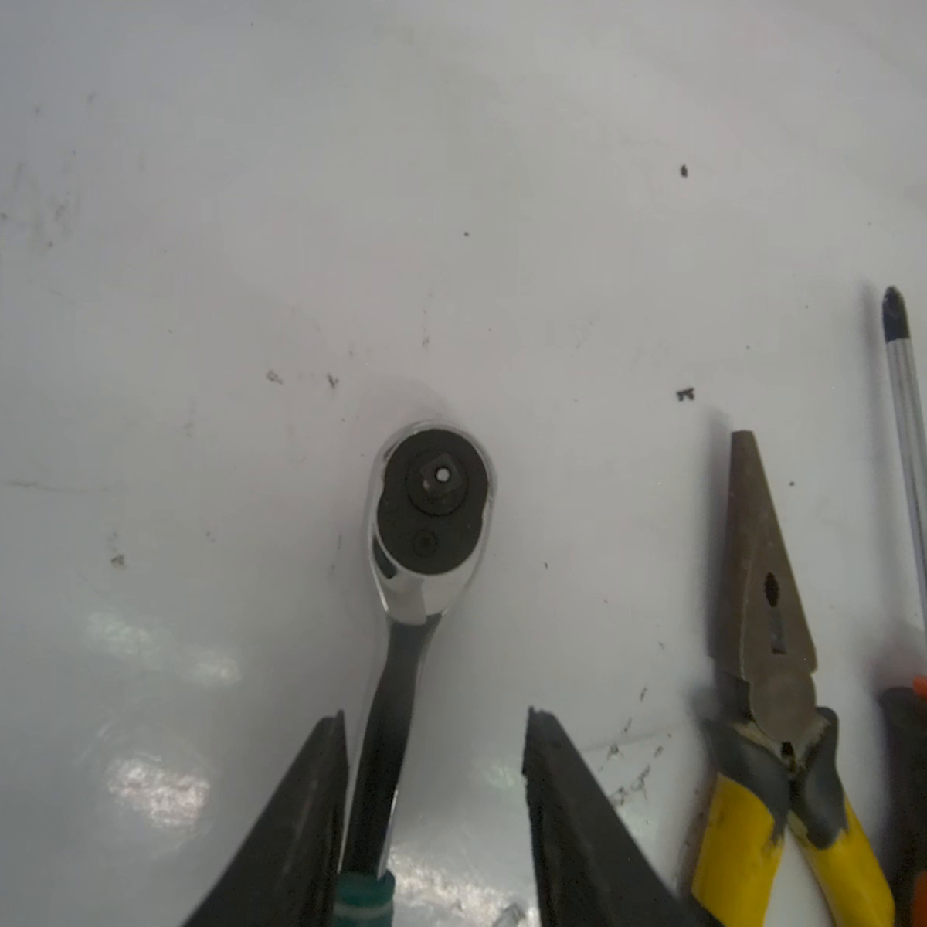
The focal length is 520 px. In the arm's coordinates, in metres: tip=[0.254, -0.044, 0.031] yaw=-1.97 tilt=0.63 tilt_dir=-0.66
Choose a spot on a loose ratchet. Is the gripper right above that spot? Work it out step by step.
Loose ratchet: at (432, 497)
Spot straight below the gripper: (419, 716)
Error right in the image ≈ 0.001 m
Error up in the image ≈ 0.043 m
Image right, in the arm's axes = (cos(yaw), sin(yaw)) = (cos(-1.97), sin(-1.97)) = (-0.389, -0.921)
Image up, in the arm's axes = (-sin(yaw), cos(yaw)) = (0.921, -0.389)
Move = error right * image right + error up * image up = 0.001 * (-0.389, -0.921) + 0.043 * (0.921, -0.389) = (0.039, -0.018) m
New position = tip + move = (0.254, -0.044) + (0.039, -0.018) = (0.293, -0.062) m
Length of the move = sqrt(0.039^2 + (-0.018)^2) = 0.043 m
Lined up (within 0.02 m)? 0.043 >= 0.02, so no
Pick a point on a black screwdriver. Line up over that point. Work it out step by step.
Black screwdriver: at (916, 497)
Spot straight below the gripper: (419, 716)
Error right in the image ≈ 0.144 m
Error up in the image ≈ 0.044 m
Image right, in the arm's axes = (cos(yaw), sin(yaw)) = (cos(-1.97), sin(-1.97)) = (-0.389, -0.921)
Image up, in the arm's axes = (-sin(yaw), cos(yaw)) = (0.921, -0.389)
Move = error right * image right + error up * image up = 0.144 * (-0.389, -0.921) + 0.044 * (0.921, -0.389) = (-0.015, -0.150) m
New position = tip + move = (0.254, -0.044) + (-0.015, -0.150) = (0.239, -0.194) m
Length of the move = sqrt((-0.015)^2 + (-0.150)^2) = 0.151 m
Lined up before moving (within 0.02 m)? 0.151 >= 0.02, so no
